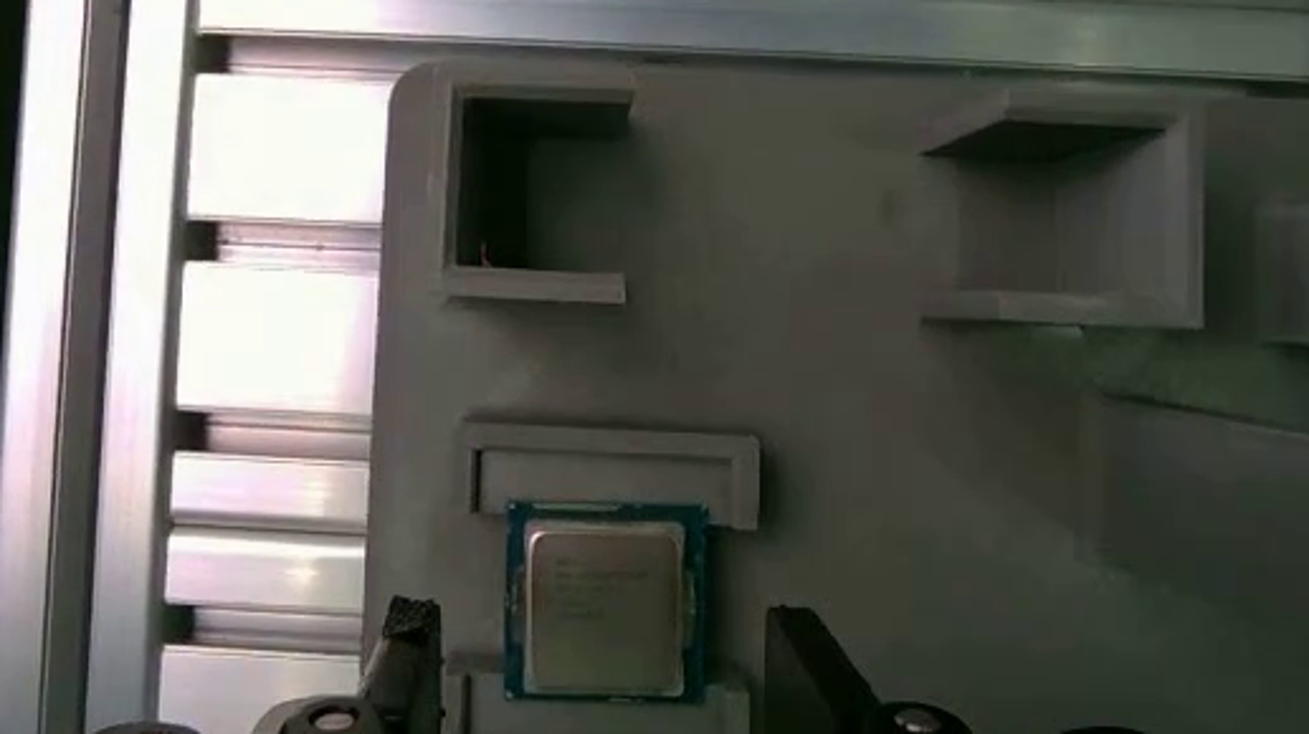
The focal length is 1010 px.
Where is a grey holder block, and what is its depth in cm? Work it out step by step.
Location: (515, 459)
Edge pixels: (467, 468), (758, 482)
Apparent size = √((758 - 467)² + (482 - 468)²) = 291 px
True size ≈ 5.5 cm
Depth = focal length · true size / apparent size = 1010 · 5.5 / 291 = 19.1 cm
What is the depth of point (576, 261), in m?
0.202
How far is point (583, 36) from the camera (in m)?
0.211
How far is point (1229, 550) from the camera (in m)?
0.157
